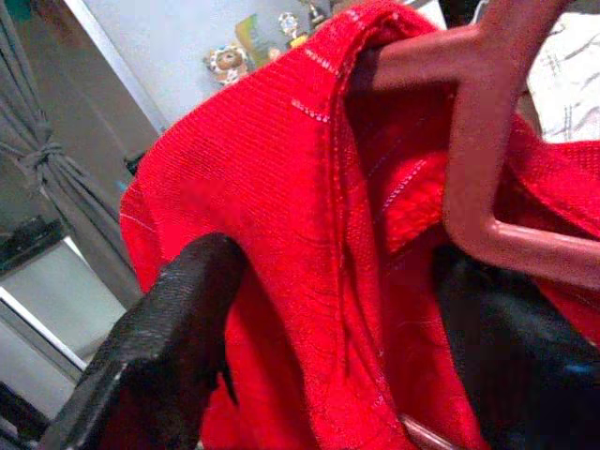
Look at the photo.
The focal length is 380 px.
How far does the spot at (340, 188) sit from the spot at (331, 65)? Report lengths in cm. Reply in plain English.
2.1 centimetres
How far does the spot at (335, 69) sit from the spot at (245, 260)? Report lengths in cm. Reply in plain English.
5.2 centimetres
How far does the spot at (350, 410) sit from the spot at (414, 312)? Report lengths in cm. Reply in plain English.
3.0 centimetres
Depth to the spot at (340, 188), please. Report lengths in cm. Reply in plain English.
Estimated at 7.0 centimetres.
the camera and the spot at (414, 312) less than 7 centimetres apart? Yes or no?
no
